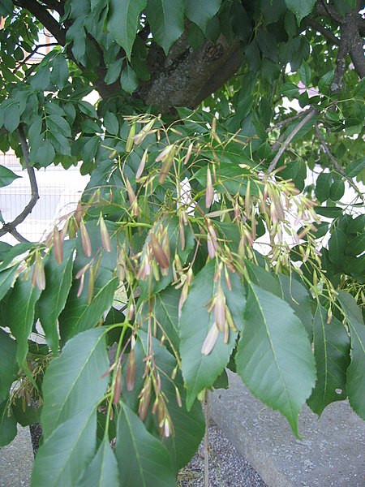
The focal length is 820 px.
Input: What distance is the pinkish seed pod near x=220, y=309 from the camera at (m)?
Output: 0.422
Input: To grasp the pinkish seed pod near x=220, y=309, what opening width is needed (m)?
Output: 0.005
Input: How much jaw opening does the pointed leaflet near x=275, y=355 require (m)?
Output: 0.039
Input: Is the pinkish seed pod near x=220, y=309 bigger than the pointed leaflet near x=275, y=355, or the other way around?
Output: pointed leaflet
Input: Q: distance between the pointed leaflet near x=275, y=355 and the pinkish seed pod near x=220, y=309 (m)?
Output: 0.040
